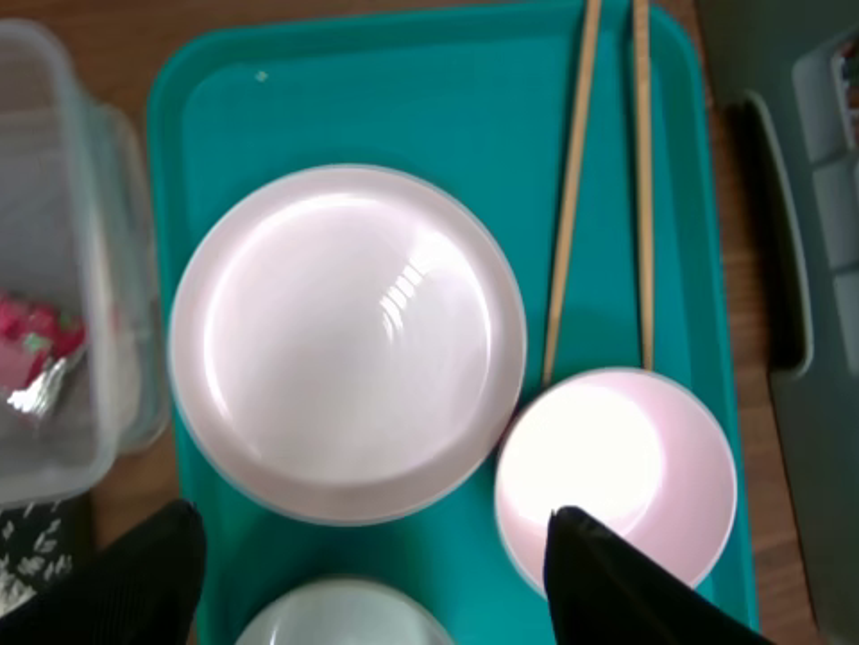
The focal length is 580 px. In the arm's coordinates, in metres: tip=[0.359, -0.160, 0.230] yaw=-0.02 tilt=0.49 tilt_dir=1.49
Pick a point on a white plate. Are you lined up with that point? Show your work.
White plate: pixel (349, 328)
Going straight down, the gripper lands at: (361, 400)
Offset right in the picture ≈ -0.008 m
Offset up in the picture ≈ 0.040 m
Picture right, in the arm's axes = (cos(yaw), sin(yaw)) = (cos(-0.02), sin(-0.02)) = (1.000, -0.020)
Picture up, in the arm's axes = (-sin(yaw), cos(yaw)) = (0.020, 1.000)
Move = offset right × picture right + offset up × picture up = -0.008 × (1.000, -0.020) + 0.040 × (0.020, 1.000) = (-0.007, 0.040) m
Target = tip + move = (0.359, -0.160) + (-0.007, 0.040) = (0.352, -0.120) m
Distance to move = √((-0.007)² + 0.040²) = 0.041 m
Lined up (within 0.02 m)? 0.041 ≥ 0.02, so no
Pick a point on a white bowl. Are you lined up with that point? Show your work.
White bowl: pixel (616, 448)
Going straight down, the gripper lands at: (361, 400)
Offset right in the picture ≈ 0.140 m
Offset up in the picture ≈ -0.024 m
Picture right, in the arm's axes = (cos(yaw), sin(yaw)) = (cos(-0.02), sin(-0.02)) = (1.000, -0.020)
Picture up, in the arm's axes = (-sin(yaw), cos(yaw)) = (0.020, 1.000)
Move = offset right × picture right + offset up × picture up = 0.140 × (1.000, -0.020) + (-0.024) × (0.020, 1.000) = (0.140, -0.027) m
Target = tip + move = (0.359, -0.160) + (0.140, -0.027) = (0.499, -0.187) m
Distance to move = √(0.140² + (-0.027)²) = 0.143 m
Lined up (within 0.02 m)? 0.143 ≥ 0.02, so no
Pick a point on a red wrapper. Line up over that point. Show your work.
Red wrapper: pixel (8, 339)
Going straight down, the gripper lands at: (361, 400)
Offset right in the picture ≈ -0.178 m
Offset up in the picture ≈ 0.031 m
Picture right, in the arm's axes = (cos(yaw), sin(yaw)) = (cos(-0.02), sin(-0.02)) = (1.000, -0.020)
Picture up, in the arm's axes = (-sin(yaw), cos(yaw)) = (0.020, 1.000)
Move = offset right × picture right + offset up × picture up = -0.178 × (1.000, -0.020) + 0.031 × (0.020, 1.000) = (-0.177, 0.035) m
Target = tip + move = (0.359, -0.160) + (-0.177, 0.035) = (0.182, -0.125) m
Distance to move = √((-0.177)² + 0.035²) = 0.180 m
Lined up before the move (within 0.02 m)? 0.180 ≥ 0.02, so no
